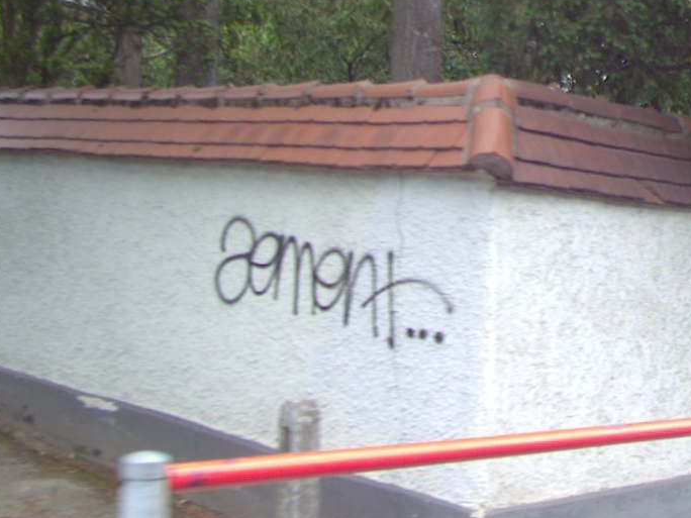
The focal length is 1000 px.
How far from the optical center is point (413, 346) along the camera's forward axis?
4609 mm

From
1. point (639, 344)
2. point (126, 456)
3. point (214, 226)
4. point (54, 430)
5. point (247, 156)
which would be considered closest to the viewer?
point (639, 344)

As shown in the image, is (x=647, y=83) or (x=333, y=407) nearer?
(x=333, y=407)

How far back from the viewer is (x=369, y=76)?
16.7ft

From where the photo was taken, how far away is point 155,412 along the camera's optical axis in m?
5.88

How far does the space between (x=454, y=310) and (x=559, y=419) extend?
727 mm

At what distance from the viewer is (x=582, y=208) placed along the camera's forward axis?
4.63 m

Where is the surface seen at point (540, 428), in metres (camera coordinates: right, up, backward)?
(0.90, -0.75, -4.52)

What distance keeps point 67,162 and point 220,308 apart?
1.72 metres

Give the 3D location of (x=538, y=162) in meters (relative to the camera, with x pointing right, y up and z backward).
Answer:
(0.87, 0.42, -4.42)

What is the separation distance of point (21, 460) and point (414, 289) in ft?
9.60

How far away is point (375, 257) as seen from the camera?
4754mm

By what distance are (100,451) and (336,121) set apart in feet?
8.57

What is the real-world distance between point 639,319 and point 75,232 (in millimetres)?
3574

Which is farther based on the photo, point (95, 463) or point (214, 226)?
point (95, 463)

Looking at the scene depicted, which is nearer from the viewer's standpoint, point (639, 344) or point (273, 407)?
point (639, 344)

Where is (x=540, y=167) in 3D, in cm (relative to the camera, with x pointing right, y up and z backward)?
(87, 39, -440)

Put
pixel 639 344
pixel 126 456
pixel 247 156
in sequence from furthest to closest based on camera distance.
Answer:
pixel 126 456 → pixel 247 156 → pixel 639 344

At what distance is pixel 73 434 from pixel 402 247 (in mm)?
2917

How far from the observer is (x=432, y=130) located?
4.53 metres

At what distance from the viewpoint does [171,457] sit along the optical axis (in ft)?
19.0

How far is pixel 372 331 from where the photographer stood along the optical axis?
15.7 feet

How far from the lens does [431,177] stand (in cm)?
454
